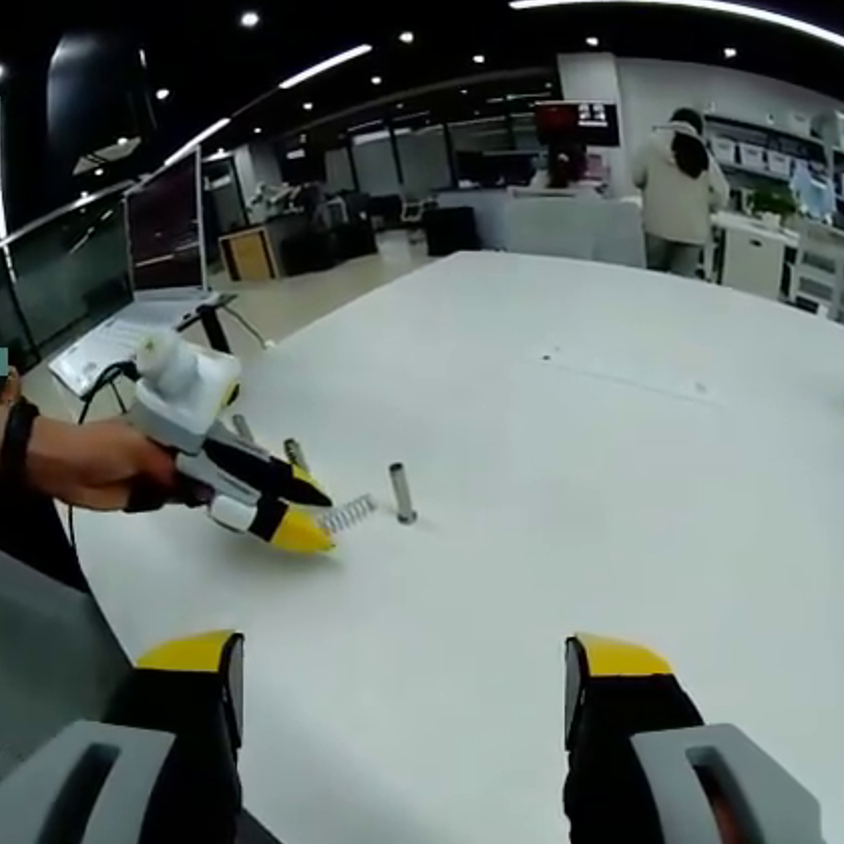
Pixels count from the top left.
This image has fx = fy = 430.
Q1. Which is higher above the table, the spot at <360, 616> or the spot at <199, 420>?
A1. spot at <199, 420>

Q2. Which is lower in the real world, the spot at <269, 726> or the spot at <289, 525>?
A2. spot at <269, 726>

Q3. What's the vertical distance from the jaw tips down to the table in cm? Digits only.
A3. 13.8

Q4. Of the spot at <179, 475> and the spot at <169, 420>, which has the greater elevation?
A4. spot at <169, 420>

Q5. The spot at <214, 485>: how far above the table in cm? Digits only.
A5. 10.0

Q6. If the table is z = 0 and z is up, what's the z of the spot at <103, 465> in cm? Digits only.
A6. 14.4

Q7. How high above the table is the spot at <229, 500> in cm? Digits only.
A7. 8.7

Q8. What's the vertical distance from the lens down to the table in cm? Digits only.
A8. 26.3

